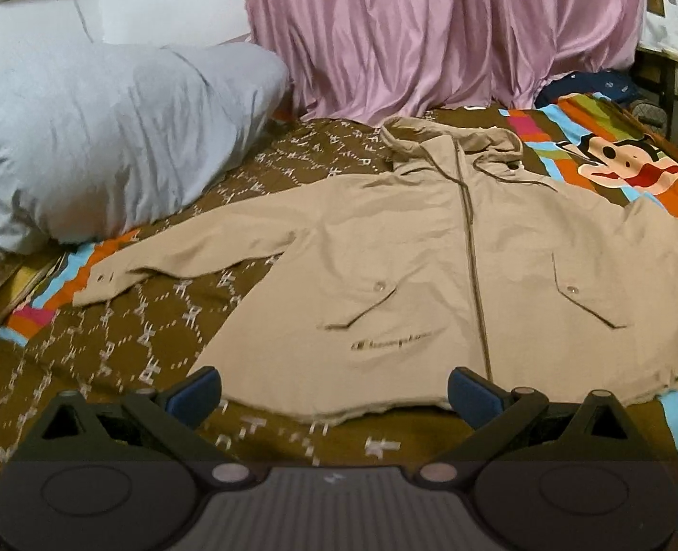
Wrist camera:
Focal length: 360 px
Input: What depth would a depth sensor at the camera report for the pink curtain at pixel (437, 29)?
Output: 96.0 cm.
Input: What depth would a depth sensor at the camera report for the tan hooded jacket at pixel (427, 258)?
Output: 42.9 cm.
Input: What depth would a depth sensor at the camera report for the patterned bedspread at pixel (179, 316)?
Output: 42.7 cm.
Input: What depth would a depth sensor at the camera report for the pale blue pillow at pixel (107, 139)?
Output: 56.6 cm.
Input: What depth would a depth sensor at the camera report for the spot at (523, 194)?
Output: 54.6 cm.
